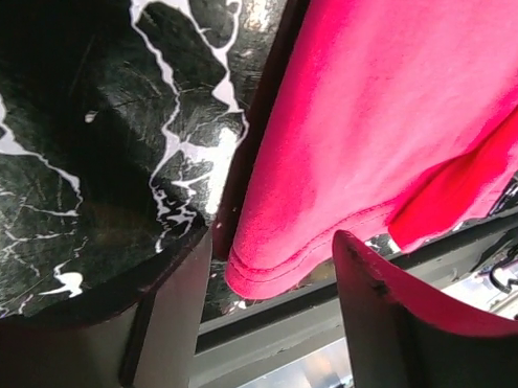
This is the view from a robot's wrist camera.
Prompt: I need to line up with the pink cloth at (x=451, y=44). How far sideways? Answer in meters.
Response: Right by 0.057 meters

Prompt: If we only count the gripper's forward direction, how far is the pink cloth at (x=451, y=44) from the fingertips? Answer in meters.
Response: 0.035 meters

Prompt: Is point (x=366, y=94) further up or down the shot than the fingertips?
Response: Up

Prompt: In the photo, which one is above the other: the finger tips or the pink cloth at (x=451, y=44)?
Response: The pink cloth at (x=451, y=44)

